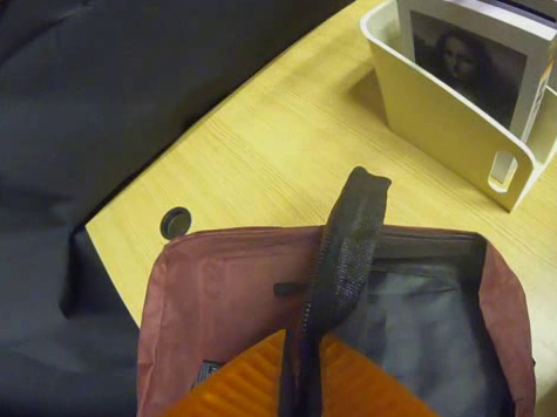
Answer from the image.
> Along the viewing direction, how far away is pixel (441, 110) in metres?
0.362
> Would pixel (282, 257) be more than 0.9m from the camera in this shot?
no
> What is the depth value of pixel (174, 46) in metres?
0.456
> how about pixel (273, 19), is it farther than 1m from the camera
no
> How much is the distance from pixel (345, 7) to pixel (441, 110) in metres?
0.440
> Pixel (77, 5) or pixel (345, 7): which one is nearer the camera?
pixel (77, 5)
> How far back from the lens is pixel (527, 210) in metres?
0.393
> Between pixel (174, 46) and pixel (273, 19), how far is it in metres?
0.186
